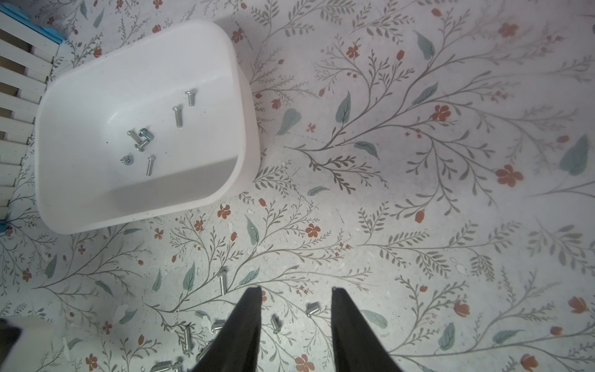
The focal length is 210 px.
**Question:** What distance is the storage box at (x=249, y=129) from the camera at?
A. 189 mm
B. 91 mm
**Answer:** A

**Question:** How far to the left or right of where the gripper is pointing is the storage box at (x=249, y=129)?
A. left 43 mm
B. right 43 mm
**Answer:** A

